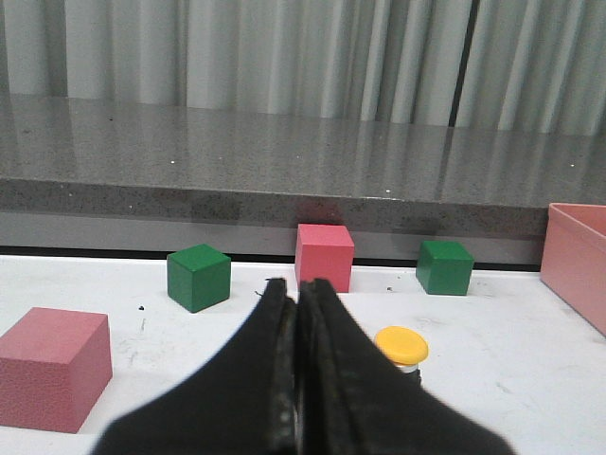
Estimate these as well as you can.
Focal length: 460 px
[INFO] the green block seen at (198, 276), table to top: 50 mm
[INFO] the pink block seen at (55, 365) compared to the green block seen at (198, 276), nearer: The pink block
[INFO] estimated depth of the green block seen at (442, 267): 541 mm
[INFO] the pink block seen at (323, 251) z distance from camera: 517 mm
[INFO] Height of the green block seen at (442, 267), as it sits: 49 mm
